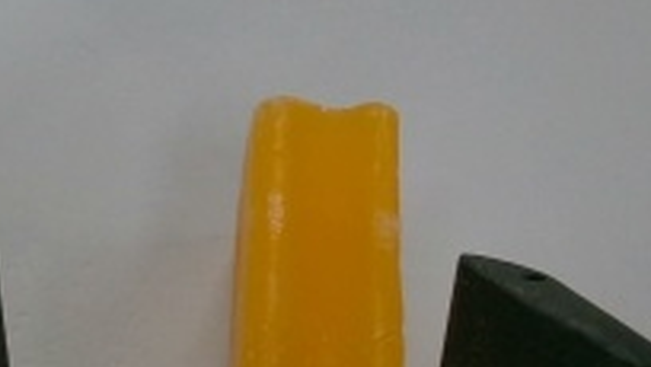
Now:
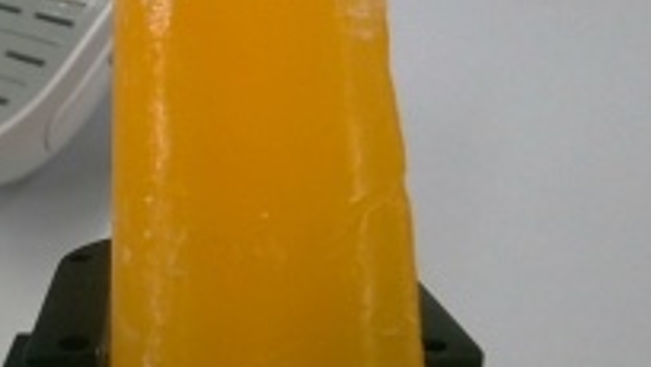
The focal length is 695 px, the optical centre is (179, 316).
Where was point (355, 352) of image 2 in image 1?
moved
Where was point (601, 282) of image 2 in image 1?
[581, 54]
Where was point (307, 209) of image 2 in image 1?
moved
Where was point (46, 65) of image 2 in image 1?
out of view
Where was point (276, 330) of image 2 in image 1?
moved
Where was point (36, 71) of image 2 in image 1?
out of view
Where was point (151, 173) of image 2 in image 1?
moved
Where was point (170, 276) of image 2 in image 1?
moved
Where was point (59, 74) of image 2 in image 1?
out of view
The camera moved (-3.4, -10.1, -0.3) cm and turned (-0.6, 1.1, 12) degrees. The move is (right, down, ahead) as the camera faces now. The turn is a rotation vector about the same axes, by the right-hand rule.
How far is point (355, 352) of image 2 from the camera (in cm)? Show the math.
Same point in image 1: it moved, so can't triangulate
Depth by eye ~ 7.4 cm
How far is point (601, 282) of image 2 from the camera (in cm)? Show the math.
Same point in image 1: (581, 54)
Lens distortion: small
Without the rotation = (581, 54) rotated by (0.6, -1.1, -12) degrees = (502, -28)
Shift in y = -28 - 282 = -310 px
Pixels from centre = -28 - 316 = -344 px
Depth = (focal length * move down - pixels from centre * move ahead) / shift = (695 * (-10.1) - (-344) * (-0.3)) / (-310) = (-7019.5 - 103.2) / (-310) = -7122.7 / (-310) = 23.0 cm
